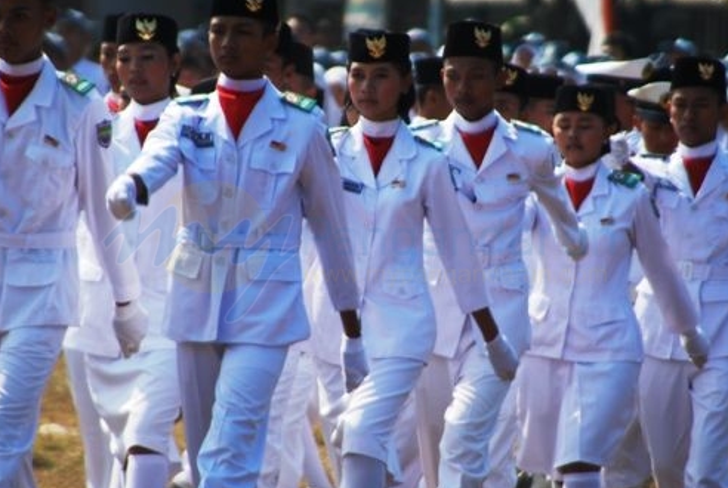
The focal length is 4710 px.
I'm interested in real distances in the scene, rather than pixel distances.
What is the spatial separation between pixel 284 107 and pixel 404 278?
2335 millimetres

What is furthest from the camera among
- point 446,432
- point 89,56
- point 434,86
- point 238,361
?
point 89,56

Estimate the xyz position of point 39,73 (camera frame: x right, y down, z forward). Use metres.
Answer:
(-1.23, -0.65, 17.84)

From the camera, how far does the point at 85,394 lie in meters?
21.7

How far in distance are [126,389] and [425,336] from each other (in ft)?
5.63

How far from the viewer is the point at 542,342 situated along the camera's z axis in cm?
2097

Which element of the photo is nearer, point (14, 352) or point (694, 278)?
point (14, 352)

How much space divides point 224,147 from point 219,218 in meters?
0.25

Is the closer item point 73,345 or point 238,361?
point 238,361

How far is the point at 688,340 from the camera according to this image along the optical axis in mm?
20438

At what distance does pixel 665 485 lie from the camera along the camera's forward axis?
21108mm

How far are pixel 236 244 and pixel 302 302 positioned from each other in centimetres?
41

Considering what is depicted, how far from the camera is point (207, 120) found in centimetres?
1664

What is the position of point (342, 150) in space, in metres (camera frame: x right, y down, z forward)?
(-0.09, -0.40, 19.80)

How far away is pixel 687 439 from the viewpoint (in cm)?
2111

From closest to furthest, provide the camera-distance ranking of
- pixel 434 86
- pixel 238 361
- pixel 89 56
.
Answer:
pixel 238 361 → pixel 434 86 → pixel 89 56

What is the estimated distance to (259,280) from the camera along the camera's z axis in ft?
54.1

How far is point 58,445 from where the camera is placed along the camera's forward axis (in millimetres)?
29543

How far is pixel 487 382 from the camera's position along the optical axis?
19843 millimetres

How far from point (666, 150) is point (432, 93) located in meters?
1.21

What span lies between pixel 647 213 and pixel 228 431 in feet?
15.6

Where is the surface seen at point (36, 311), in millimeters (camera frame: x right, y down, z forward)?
(-1219, 250, 17499)

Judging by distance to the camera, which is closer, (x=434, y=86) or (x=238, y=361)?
(x=238, y=361)
